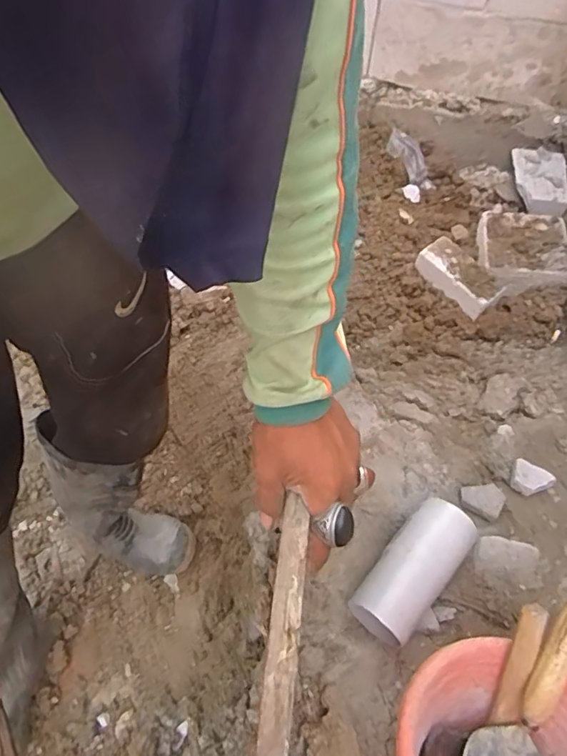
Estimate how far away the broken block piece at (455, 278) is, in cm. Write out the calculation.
Opposite edges: (425, 247), (493, 305)
True size ≈ 21.2 cm
Apparent size = sqrt((493 - 425)^2 + (305 - 247)^2) = 89 px
Focal length ≈ 540 px
Distance = focal length * true size / apparent size = 540 * 21.2 / 89 = 128.6 cm
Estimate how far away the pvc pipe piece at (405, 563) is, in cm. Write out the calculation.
Opposite edges: (458, 507), (369, 632)
True size ≈ 21.9 cm
Apparent size = sqrt((458 - 369)^2 + (632 - 507)^2) = 153 px
Distance = focal length * true size / apparent size = 540 * 21.9 / 153 = 77.3 cm
